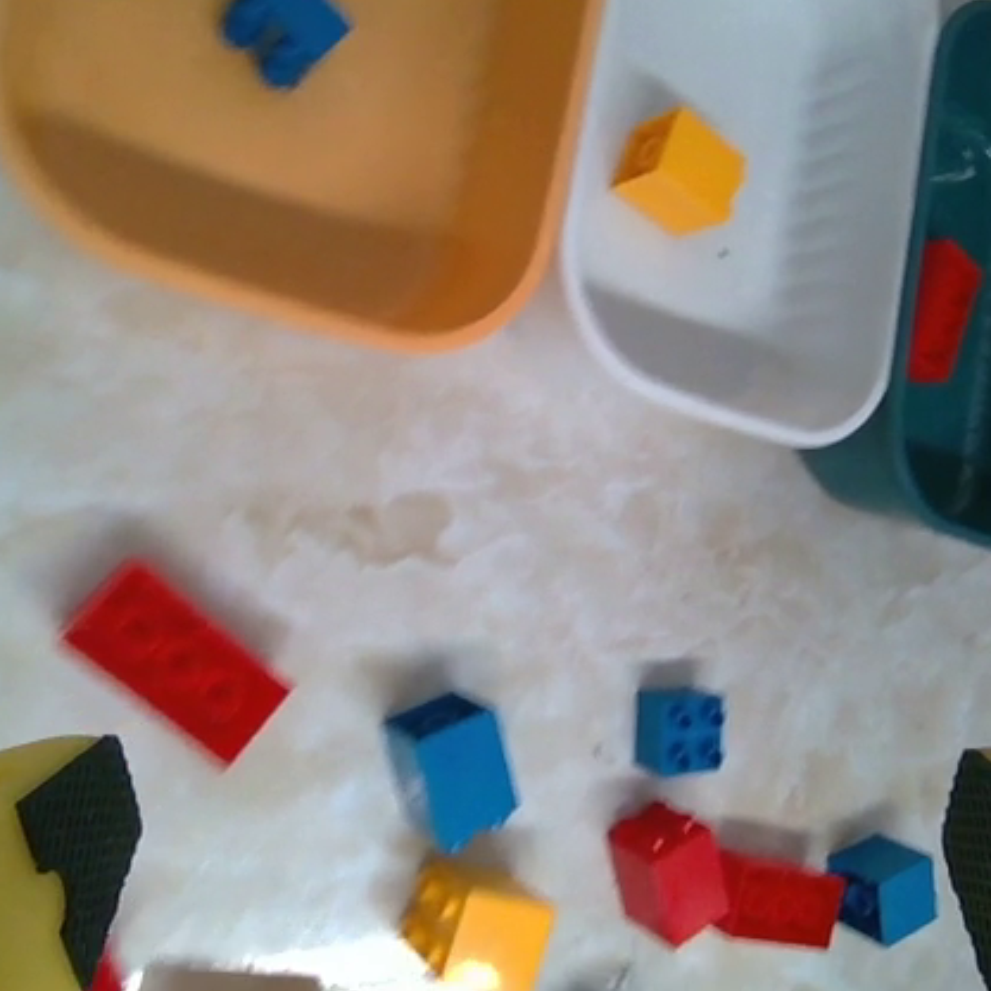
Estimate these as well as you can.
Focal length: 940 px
Which side of the photo is the orange tray seen at 101,13 on, left or right?
[a] right
[b] left
[b] left
For a viewer looking at a mirror reflection of this photo, which item sits on the left-hand side, the loose bricks seen at 450,764 or the blue brick seen at 283,17?
[a] the loose bricks
[b] the blue brick
[a] the loose bricks
After a horizontal flip of the image, would the blue brick seen at 283,17 sit on the right side of the loose bricks seen at 450,764?
[a] no
[b] yes
[b] yes
